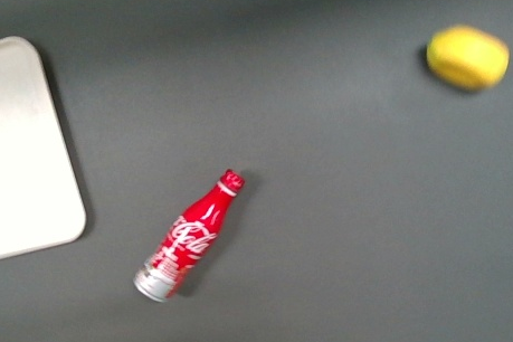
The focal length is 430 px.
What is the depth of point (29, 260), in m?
0.602
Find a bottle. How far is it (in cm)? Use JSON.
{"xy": [195, 230], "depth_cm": 51.7}
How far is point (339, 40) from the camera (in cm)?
50.5
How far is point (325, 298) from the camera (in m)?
0.563
